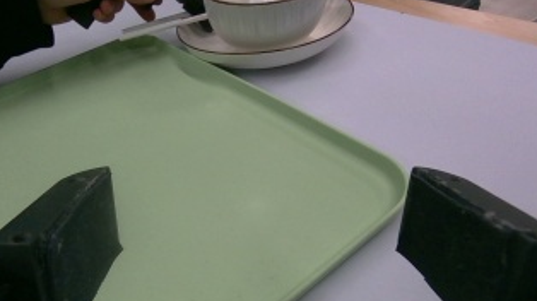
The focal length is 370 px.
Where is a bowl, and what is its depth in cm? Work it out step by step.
Pixel: (260, 23)
Opposite edges: (211, 23), (317, 23)
Apparent size = 317 - 211 = 106 px
Physical size ~ 9.7 cm
Distance = focal length * physical size / apparent size = 370 * 9.7 / 106 = 33.9 cm
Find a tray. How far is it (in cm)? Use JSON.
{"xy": [255, 195], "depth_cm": 24.4}
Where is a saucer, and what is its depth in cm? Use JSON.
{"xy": [207, 47], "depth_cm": 38.1}
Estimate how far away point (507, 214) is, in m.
0.075
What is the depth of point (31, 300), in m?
0.070
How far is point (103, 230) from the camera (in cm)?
9.3
